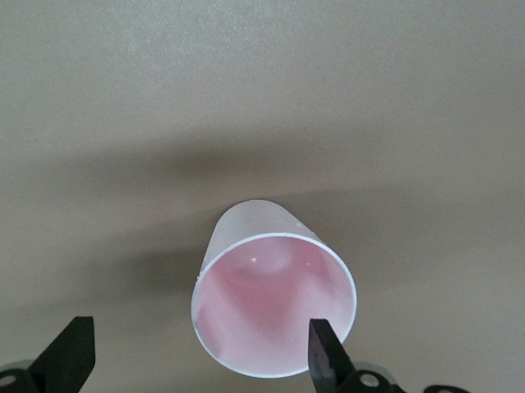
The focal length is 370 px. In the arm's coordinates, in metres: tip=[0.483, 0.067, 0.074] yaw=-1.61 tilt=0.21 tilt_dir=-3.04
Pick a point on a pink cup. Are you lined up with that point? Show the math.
Pink cup: pixel (270, 276)
Going straight down, the gripper lands at: (203, 319)
Error right in the picture: about 0.041 m
Error up in the picture: about -0.016 m (measured in the arm's xy plane; from this camera angle, the point appears above the landing spot)
Picture right, in the arm's axes = (cos(yaw), sin(yaw)) = (cos(-1.61), sin(-1.61)) = (-0.039, -0.999)
Picture up, in the arm's axes = (-sin(yaw), cos(yaw)) = (0.999, -0.039)
Move = error right * picture right + error up * picture up = 0.041 * (-0.039, -0.999) + (-0.016) * (0.999, -0.039) = (-0.018, -0.040) m
Target = tip + move = (0.483, 0.067) + (-0.018, -0.040) = (0.465, 0.027) m
Distance to move = sqrt((-0.018)^2 + (-0.040)^2) = 0.044 m
Lined up (within 0.02 m)? 0.044 >= 0.02, so no
